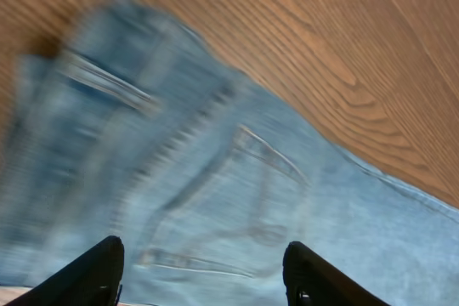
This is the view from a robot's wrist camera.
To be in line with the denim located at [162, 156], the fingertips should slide 37 millimetres to the left.
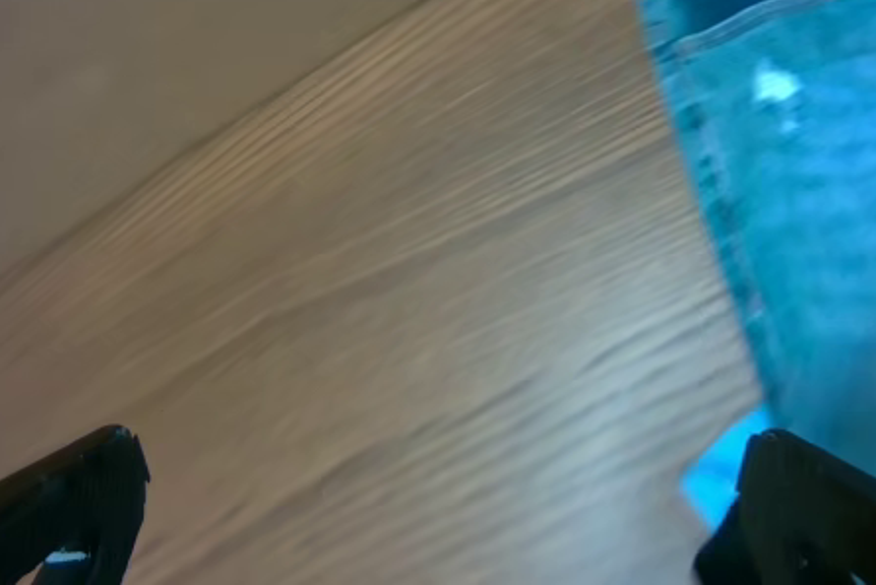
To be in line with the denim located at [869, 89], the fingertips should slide 193 millimetres to the right.
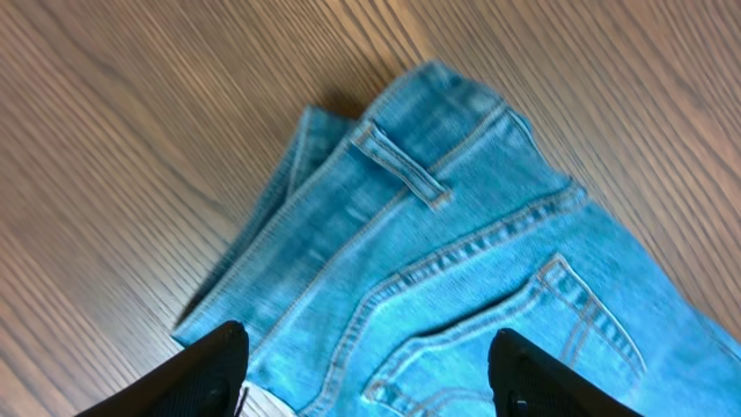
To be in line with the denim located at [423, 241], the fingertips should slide 33 millimetres to the right.
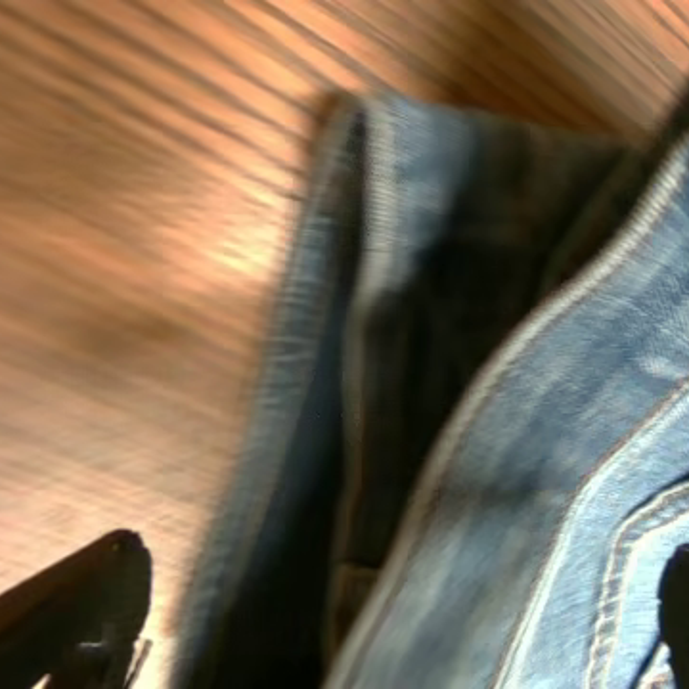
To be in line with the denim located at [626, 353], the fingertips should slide 37 millimetres to the right.
